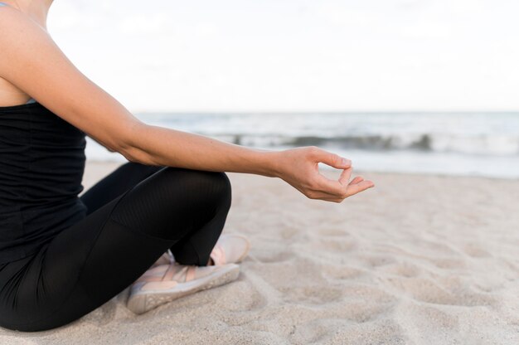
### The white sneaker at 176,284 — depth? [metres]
It's roughly 1.145 metres from the lens.

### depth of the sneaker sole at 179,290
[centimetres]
113.5 centimetres from the camera.

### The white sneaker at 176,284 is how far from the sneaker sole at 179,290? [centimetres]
The distance is about 1.7 centimetres.

